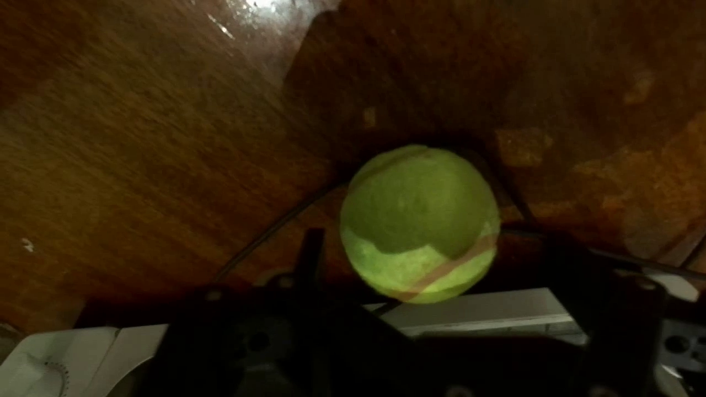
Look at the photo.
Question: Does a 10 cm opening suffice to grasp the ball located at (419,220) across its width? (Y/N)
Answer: Y

